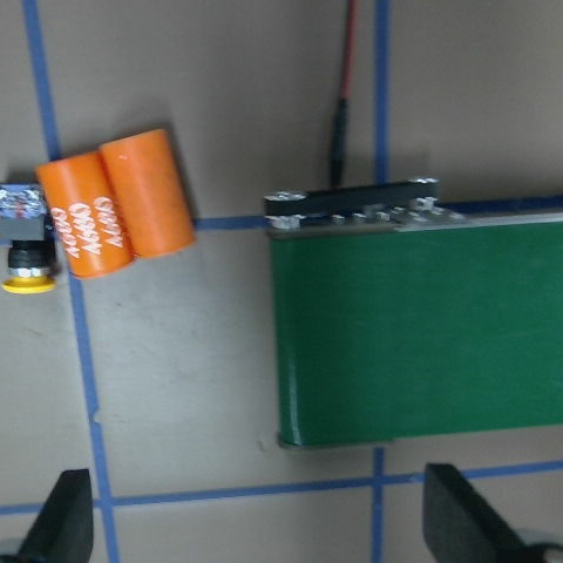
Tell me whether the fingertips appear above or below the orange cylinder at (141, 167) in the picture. below
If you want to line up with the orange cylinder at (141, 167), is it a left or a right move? left
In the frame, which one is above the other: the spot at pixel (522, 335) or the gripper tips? the spot at pixel (522, 335)
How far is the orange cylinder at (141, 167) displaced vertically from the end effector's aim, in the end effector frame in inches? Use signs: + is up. 4.4
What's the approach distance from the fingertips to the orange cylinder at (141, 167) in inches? 8.3
